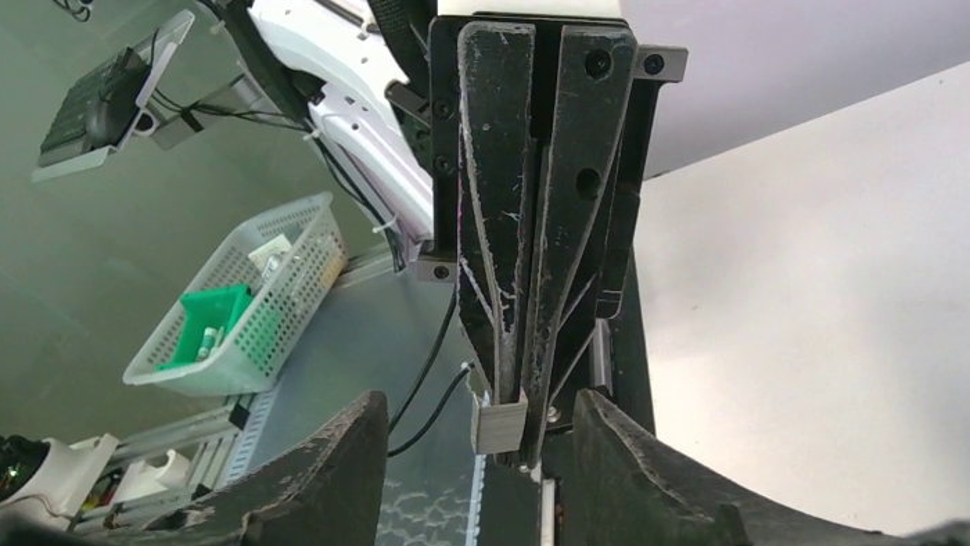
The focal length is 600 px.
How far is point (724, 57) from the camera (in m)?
0.675
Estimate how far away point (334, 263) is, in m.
0.936
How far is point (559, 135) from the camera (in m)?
0.168
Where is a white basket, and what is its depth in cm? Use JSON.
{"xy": [239, 370], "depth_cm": 77.7}
